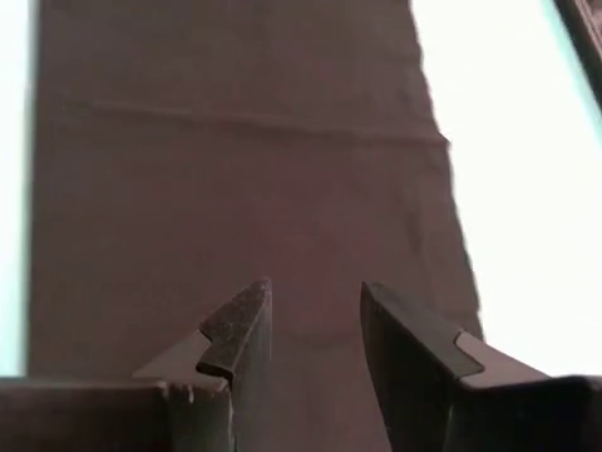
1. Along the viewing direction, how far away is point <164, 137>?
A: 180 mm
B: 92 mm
A
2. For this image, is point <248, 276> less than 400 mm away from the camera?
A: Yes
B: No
A
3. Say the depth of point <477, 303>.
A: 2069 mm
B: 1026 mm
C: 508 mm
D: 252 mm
D
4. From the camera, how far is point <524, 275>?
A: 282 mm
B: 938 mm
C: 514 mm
A
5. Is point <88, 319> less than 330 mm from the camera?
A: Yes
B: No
A
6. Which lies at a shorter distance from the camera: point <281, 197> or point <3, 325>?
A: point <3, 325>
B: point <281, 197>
A
